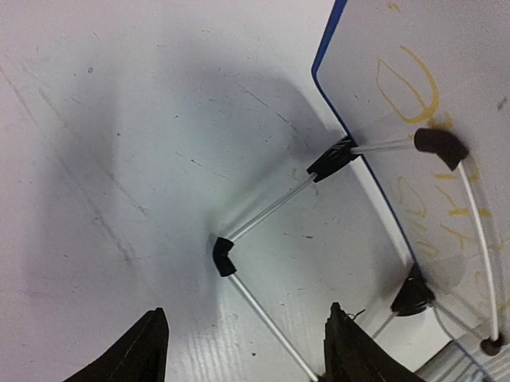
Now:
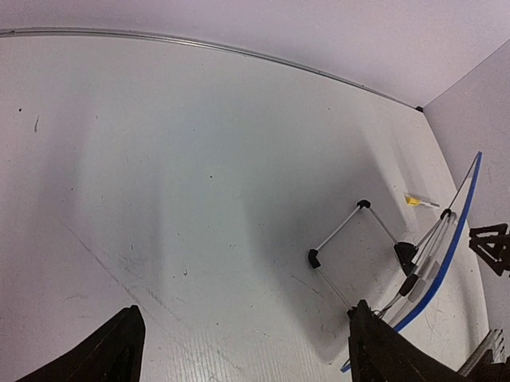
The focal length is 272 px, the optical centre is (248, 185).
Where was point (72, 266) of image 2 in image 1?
out of view
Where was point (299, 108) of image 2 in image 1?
out of view
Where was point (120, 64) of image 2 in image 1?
out of view
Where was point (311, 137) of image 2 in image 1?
out of view
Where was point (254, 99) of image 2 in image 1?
out of view
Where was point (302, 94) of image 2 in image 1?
out of view
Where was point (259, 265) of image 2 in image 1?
[195, 70]
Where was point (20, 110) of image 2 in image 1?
out of view
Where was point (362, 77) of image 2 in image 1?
out of view
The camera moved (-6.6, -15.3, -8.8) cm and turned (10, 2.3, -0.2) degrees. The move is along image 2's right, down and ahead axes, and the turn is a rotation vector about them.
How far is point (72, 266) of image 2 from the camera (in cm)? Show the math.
Same point in image 1: out of view, so can't triangulate
Depth ≈ 22.6 cm
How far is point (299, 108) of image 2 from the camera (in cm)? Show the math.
Same point in image 1: out of view, so can't triangulate
Depth ≈ 45.7 cm
